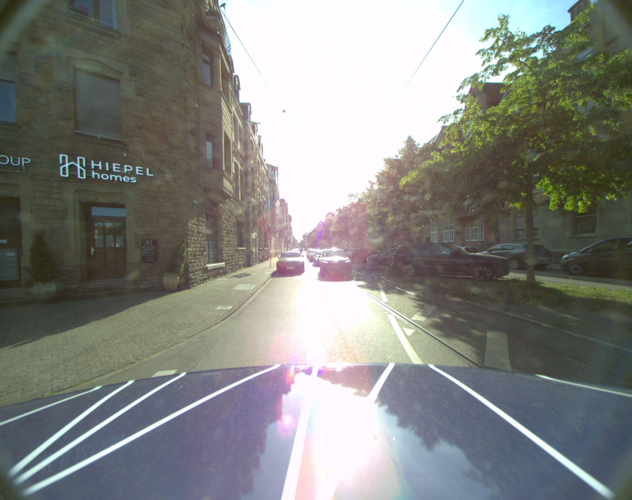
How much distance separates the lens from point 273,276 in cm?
1397

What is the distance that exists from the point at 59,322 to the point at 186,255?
3489mm

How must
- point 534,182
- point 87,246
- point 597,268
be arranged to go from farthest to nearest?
point 597,268, point 87,246, point 534,182

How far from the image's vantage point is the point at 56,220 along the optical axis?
6554mm

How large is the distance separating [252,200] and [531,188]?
18.0m

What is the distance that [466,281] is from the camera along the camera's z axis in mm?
9893

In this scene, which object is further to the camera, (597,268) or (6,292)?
(597,268)

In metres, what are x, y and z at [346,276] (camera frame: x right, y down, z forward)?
(1.68, 1.40, 12.74)

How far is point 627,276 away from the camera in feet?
29.5

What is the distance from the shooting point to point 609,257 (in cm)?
937

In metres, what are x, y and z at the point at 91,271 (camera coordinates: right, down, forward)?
(-7.55, 0.65, 7.43)

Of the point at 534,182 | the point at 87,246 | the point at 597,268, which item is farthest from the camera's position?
the point at 597,268

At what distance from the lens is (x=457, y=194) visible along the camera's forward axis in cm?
603

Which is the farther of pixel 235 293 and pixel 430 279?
pixel 430 279

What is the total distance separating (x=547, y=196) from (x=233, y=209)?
14749 millimetres

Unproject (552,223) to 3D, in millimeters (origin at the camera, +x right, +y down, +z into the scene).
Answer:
(16545, -2012, 15576)

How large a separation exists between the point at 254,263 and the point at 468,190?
16.7m

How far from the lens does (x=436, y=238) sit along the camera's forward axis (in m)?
29.6

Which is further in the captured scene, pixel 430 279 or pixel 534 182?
pixel 430 279

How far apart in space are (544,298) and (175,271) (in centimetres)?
1114

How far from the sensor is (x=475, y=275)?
352 inches

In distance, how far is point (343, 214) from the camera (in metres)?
23.7

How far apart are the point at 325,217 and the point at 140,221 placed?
42.7 meters
